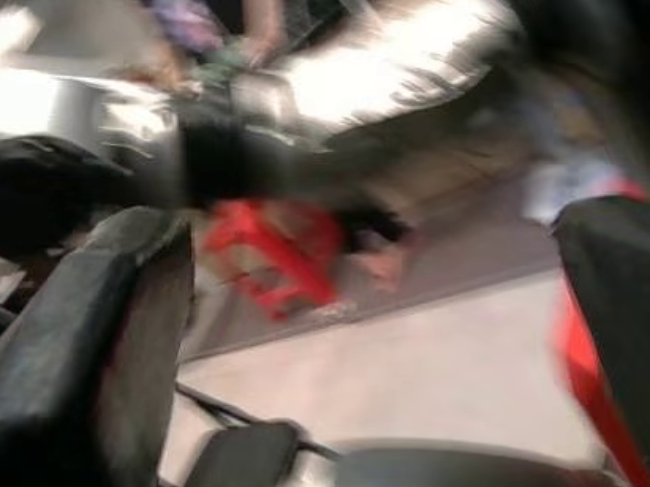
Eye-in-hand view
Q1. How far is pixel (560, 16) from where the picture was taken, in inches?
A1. 12.0

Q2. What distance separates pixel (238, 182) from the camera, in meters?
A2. 0.330

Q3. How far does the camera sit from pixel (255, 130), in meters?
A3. 0.318

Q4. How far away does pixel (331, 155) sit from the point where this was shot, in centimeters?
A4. 32.3

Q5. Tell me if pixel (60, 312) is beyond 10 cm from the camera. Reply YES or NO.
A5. NO

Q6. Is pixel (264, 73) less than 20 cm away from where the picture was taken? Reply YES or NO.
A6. NO

